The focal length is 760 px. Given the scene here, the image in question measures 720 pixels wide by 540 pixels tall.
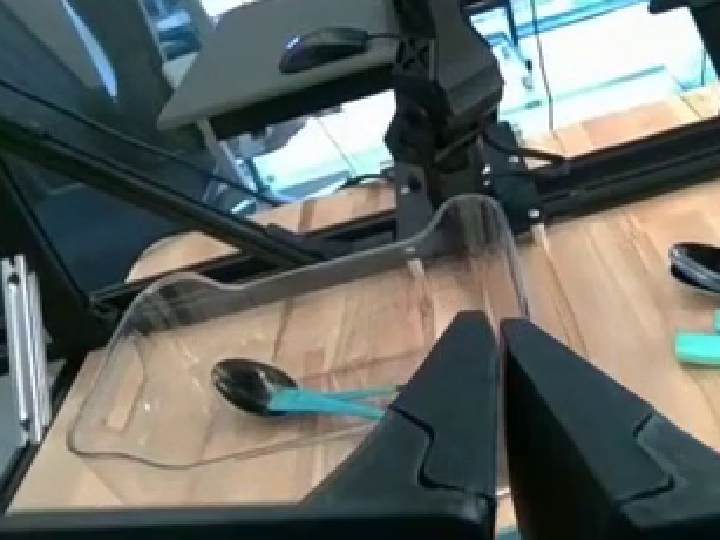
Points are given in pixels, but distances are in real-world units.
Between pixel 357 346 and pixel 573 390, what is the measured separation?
50.8cm

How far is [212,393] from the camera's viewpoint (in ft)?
1.945

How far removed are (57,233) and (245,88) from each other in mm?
421

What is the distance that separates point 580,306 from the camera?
1.755 feet

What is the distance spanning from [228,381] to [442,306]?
0.549 feet

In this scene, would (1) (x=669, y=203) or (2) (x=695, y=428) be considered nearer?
(2) (x=695, y=428)

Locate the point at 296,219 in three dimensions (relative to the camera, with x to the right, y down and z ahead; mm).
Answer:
(-63, -53, 792)

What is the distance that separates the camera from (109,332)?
0.708 metres

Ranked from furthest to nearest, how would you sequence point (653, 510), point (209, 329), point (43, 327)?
point (43, 327)
point (209, 329)
point (653, 510)

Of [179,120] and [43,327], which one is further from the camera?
[179,120]

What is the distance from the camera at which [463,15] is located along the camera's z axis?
0.548 m

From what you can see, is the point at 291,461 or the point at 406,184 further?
the point at 406,184

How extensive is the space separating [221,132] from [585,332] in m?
0.671

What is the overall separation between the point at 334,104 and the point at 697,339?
2.167ft

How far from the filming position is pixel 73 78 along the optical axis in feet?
6.484

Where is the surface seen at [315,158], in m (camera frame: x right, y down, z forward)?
(-0.141, -0.373, 2.533)

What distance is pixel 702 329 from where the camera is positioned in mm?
473

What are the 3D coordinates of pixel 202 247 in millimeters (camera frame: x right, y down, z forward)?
(-155, -24, 785)

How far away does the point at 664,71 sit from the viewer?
2.731 meters

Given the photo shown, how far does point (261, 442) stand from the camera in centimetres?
52.6

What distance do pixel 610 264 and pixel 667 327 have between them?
0.290 feet

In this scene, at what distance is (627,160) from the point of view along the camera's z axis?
0.655 meters

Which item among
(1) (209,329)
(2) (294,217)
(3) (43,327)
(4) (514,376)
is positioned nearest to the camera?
(4) (514,376)
